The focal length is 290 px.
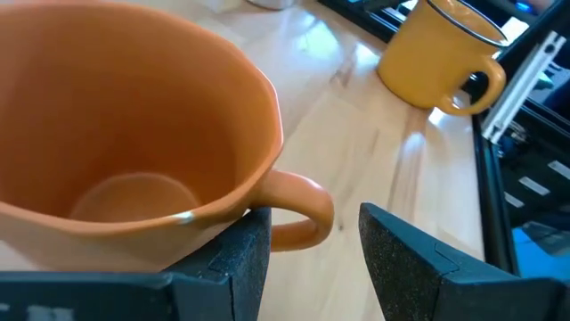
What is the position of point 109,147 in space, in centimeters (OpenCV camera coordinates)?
(-8.8, -0.8, 14.1)

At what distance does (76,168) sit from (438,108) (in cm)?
35.8

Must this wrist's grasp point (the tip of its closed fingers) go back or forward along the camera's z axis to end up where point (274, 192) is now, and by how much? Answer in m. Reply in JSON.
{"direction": "back", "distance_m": 0.017}

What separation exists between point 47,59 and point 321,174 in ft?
0.568

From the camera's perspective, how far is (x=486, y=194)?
0.293 metres

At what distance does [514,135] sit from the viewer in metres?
0.452

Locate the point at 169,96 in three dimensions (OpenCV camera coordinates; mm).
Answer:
(-53, -30, 130)

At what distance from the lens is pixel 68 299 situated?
0.117 ft

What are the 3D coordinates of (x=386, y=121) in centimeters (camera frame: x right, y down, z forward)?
(10.5, -4.4, 30.7)

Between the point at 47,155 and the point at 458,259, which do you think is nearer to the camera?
the point at 458,259

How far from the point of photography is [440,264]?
6.2cm

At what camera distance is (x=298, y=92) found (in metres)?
0.280

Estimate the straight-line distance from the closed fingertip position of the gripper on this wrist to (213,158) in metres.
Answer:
0.060

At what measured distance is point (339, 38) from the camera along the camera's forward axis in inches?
15.49

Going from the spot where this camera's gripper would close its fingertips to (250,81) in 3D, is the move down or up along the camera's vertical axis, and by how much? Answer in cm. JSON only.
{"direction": "up", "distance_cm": 5.0}

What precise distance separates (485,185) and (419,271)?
298 mm

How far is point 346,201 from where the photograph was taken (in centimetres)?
21.7

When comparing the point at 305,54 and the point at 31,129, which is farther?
the point at 305,54

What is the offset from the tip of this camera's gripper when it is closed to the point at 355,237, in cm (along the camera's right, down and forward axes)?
(3.7, 3.3, 9.1)

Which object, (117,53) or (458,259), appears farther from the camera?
(117,53)

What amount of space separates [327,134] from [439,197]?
0.118m

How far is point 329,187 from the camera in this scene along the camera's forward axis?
21.9 centimetres

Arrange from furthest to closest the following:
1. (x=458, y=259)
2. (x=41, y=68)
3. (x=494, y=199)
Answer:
(x=494, y=199)
(x=41, y=68)
(x=458, y=259)

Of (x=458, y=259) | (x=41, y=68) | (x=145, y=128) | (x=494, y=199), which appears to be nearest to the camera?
(x=458, y=259)

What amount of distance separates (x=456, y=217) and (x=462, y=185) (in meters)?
0.050

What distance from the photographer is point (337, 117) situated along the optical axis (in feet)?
0.914

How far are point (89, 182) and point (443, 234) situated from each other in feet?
0.815
